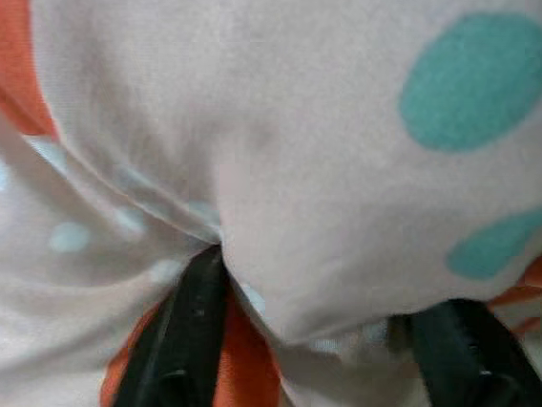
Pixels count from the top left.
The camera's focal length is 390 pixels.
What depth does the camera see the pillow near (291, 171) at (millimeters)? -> Approximately 60 mm.
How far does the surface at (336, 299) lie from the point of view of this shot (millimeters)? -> Maybe 68 mm.
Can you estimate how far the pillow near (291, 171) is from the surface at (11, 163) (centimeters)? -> Best guess: 6.1 cm.
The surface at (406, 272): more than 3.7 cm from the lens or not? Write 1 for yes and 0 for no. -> 1
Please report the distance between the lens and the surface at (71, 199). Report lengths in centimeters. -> Roughly 8.7 cm from the viewpoint.
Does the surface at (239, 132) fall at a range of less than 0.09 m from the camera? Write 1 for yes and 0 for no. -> 1
